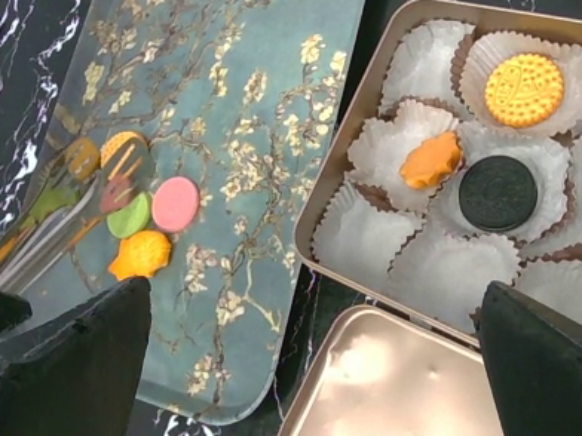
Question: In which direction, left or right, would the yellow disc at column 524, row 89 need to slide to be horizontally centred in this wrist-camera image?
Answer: left

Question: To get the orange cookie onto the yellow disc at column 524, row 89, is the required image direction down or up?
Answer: up

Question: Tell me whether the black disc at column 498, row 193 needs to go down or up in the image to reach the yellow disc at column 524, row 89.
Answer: up

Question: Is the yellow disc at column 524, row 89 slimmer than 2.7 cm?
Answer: No.

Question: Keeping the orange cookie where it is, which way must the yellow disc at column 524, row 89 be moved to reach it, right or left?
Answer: left

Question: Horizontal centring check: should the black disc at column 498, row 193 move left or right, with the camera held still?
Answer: left

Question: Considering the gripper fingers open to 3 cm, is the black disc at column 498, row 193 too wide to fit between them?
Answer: Yes.

